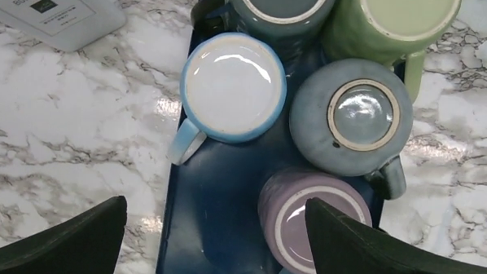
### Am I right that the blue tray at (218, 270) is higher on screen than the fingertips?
no

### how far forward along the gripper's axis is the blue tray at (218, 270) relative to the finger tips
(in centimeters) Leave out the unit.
5.0

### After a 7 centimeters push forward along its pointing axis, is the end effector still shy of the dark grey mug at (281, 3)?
yes

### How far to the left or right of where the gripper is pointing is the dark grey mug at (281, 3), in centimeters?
4.5 to the right

